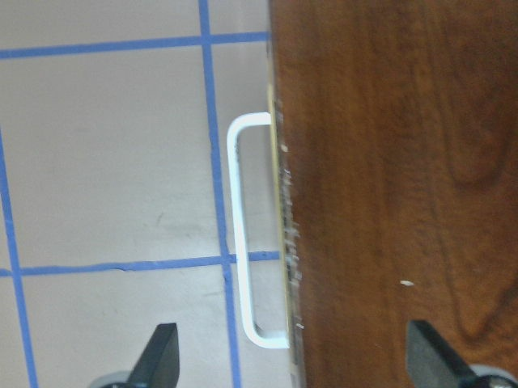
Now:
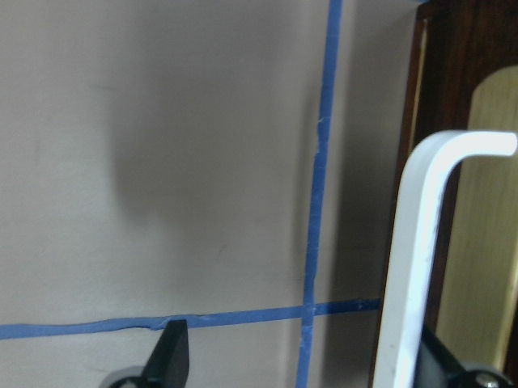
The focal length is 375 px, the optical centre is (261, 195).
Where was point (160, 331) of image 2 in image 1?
[129, 271]
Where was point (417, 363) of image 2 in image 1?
on the gripper
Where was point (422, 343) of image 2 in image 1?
on the gripper
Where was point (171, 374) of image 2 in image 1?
on the gripper
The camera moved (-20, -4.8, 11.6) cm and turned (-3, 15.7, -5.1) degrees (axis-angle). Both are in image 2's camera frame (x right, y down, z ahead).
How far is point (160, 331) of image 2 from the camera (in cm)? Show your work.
In image 1: (129, 271)
Lens distortion: small
Without the rotation = (129, 271) rotated by (3, -15.7, 5.1) degrees = (-7, 242)
Parallax in x = -7 − 160 = -167 px
Pixels from centre = -7 − 261 = -268 px
Depth = (focal length × move right − pixels from centre × move ahead) / parallax = (375 × (-20) − (-268) × 11.6) / (-167) = (-7500 − (-3108.8)) / (-167) = -4391.2 / (-167) = 26.3 cm
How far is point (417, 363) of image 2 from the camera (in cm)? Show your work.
In image 1: it moves with the camera, so can't triangulate
Estimated depth ≈ 13.0 cm
